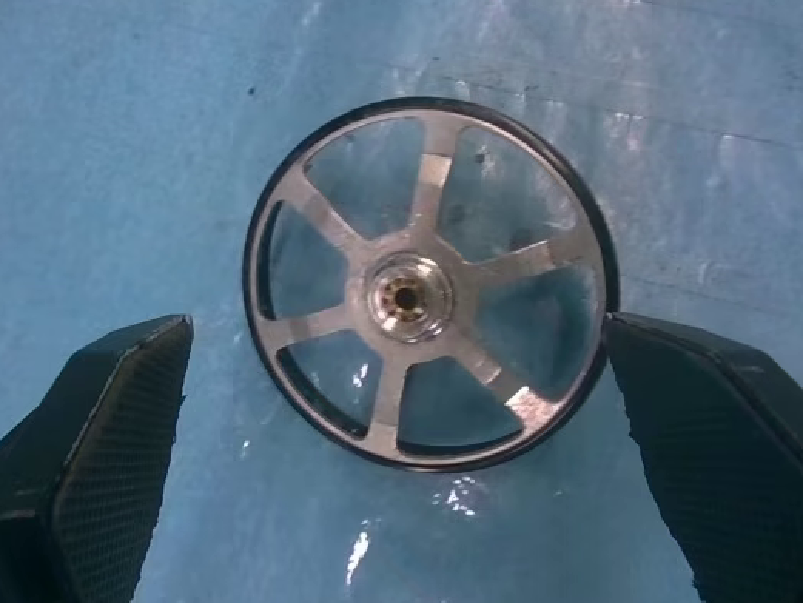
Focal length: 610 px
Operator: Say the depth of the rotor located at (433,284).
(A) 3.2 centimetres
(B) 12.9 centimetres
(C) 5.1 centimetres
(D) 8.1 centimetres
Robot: B
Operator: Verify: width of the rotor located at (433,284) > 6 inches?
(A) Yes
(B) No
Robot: B
